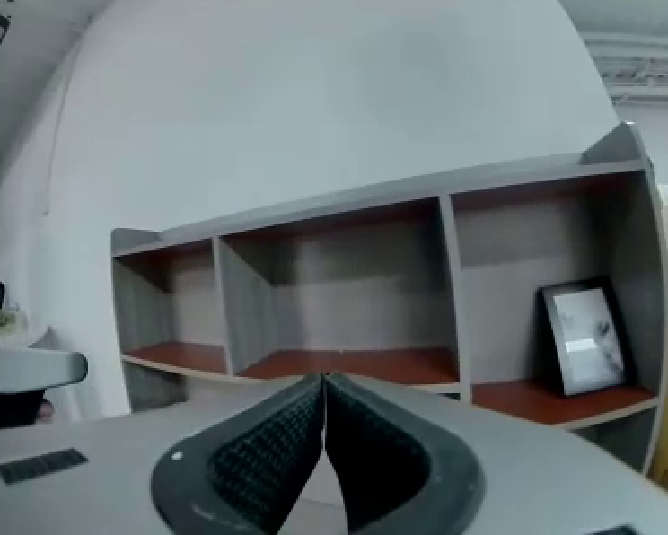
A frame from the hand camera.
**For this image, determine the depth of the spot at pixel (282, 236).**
Roughly 436 millimeters from the viewpoint.

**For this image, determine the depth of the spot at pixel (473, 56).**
Roughly 364 millimeters from the viewpoint.

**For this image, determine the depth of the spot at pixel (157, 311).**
Roughly 565 millimeters from the viewpoint.

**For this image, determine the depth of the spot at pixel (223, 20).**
Roughly 531 millimeters from the viewpoint.

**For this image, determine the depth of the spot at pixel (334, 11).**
Roughly 436 millimeters from the viewpoint.

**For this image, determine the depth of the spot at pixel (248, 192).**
Roughly 502 millimeters from the viewpoint.

